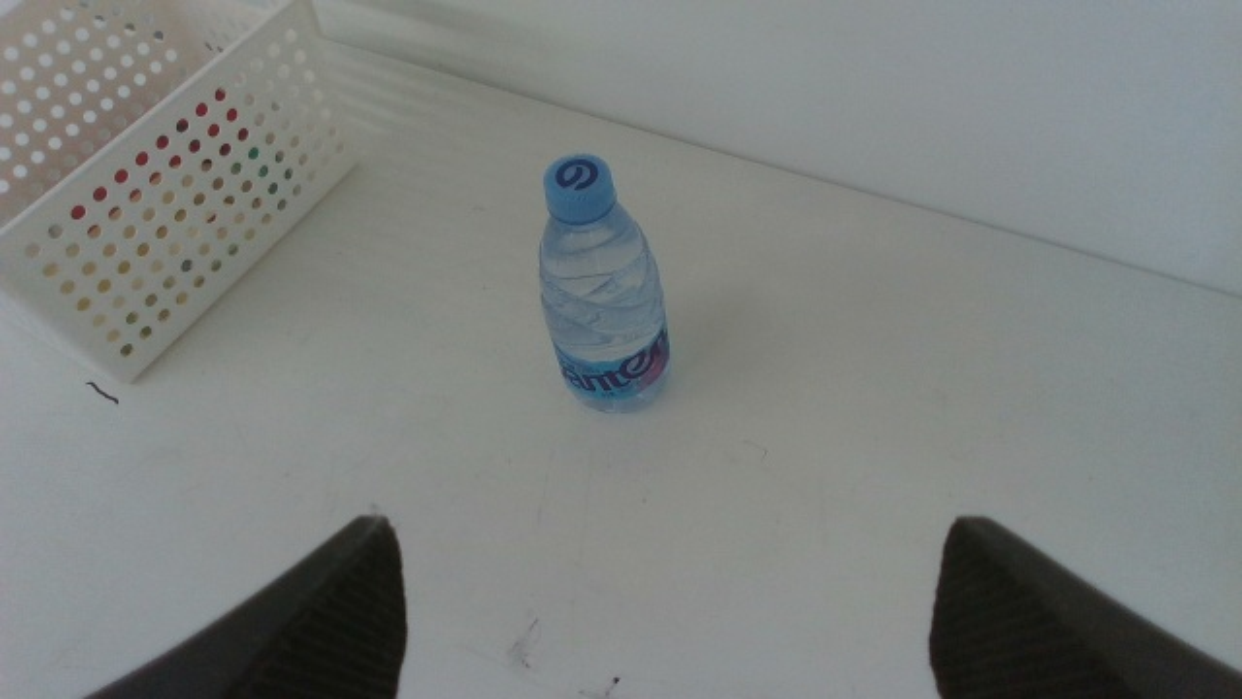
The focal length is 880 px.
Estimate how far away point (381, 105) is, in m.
0.711
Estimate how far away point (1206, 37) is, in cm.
42.9
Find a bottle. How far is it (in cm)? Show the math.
Position in the image: (596, 263)
Endpoints: (542, 290), (658, 276)
Span in pixels = sqrt((658 - 542)^2 + (290 - 276)^2) = 117 px
Real span ≈ 6.0 cm
Depth = focal length * real span / span in pixels = 880 * 6.0 / 117 = 45.1 cm
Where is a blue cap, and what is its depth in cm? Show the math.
Position in the image: (579, 191)
Endpoints: (545, 196), (612, 182)
Span in pixels = sqrt((612 - 545)^2 + (196 - 182)^2) = 68 px
Real span ≈ 3.1 cm
Depth = focal length * real span / span in pixels = 880 * 3.1 / 68 = 40.1 cm
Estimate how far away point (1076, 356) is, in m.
0.527
